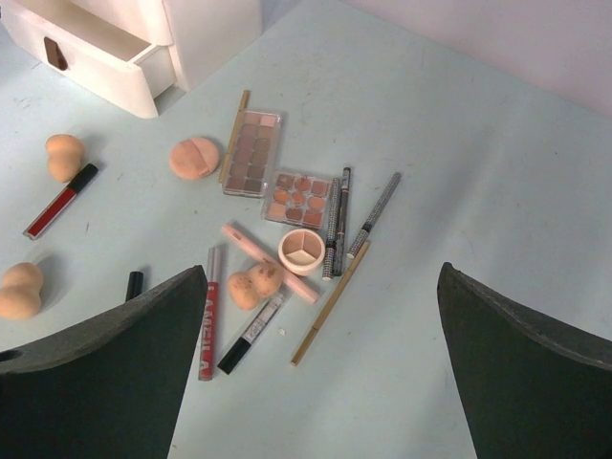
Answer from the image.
Input: From the camera's spot, on which side of the round compact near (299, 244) should I tell someone to look for the makeup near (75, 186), left or right? Format: JSON
Output: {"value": "left"}
Input: To find the makeup in the image after spotting the round compact, should I look right or left? Format: JSON
Output: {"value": "left"}
